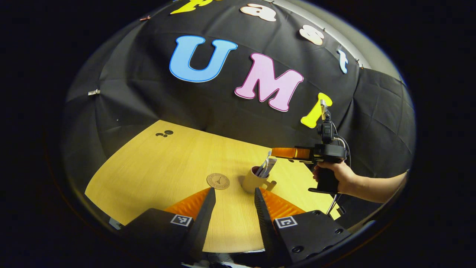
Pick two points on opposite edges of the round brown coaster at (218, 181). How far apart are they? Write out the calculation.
Actual size ≈ 8.9 cm
Edge pixels: (206, 181), (230, 181)
Size in the image = 230 - 206 = 24 px
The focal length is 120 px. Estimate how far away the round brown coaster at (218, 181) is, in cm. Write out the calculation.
Distance from the camera = focal length × actual size / size in the image = 120 × 8.9 / 24 = 44.5 cm
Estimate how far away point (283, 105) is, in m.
0.670
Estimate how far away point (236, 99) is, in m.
0.629
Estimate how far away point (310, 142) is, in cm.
85.8
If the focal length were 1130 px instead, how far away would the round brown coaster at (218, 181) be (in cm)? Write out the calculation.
Distance from the camera = focal length × actual size / size in the image = 1130 × 8.9 / 24 = 419.0 cm
